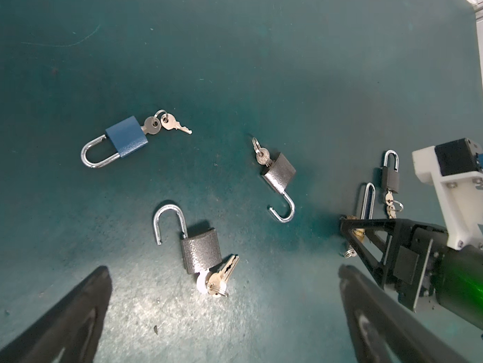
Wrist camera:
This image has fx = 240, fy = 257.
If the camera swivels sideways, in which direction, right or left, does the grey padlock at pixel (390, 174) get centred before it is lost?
right
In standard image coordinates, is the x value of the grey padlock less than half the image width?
no
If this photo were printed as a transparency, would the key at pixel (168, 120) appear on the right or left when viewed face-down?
right
